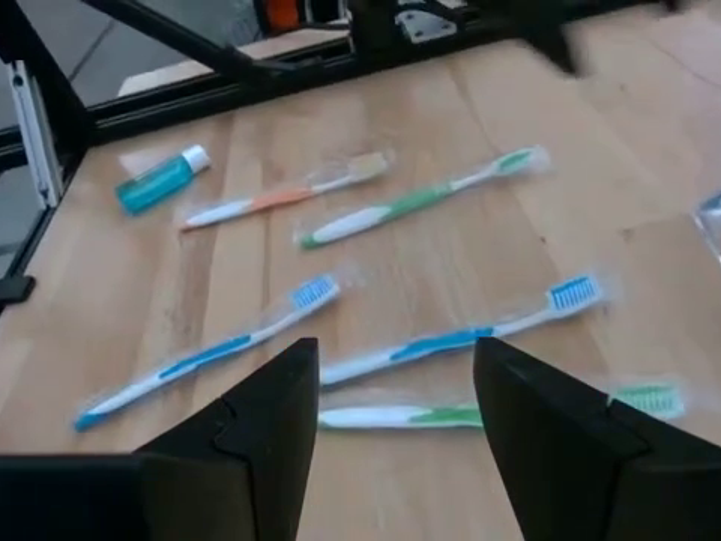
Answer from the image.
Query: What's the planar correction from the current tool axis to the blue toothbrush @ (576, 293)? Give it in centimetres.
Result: 11.5 centimetres to the right; 5.0 centimetres down.
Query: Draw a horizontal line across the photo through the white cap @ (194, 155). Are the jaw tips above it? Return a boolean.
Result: False.
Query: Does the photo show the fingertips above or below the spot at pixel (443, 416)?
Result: Above.
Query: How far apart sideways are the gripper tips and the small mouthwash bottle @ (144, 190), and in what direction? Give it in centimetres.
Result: 19.9 centimetres to the left.
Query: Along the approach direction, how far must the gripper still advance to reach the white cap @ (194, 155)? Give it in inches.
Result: 14.9 inches.
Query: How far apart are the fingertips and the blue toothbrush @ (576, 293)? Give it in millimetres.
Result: 199 millimetres.
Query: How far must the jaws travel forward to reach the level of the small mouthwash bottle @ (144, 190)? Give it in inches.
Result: 13.6 inches.
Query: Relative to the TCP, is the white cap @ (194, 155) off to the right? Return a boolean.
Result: False
